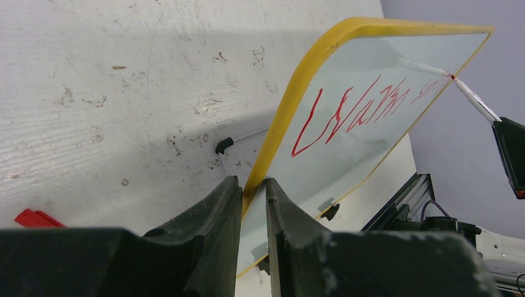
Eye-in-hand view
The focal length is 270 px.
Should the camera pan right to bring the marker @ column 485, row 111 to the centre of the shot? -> yes
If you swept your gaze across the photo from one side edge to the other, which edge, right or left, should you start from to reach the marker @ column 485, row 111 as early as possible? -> right
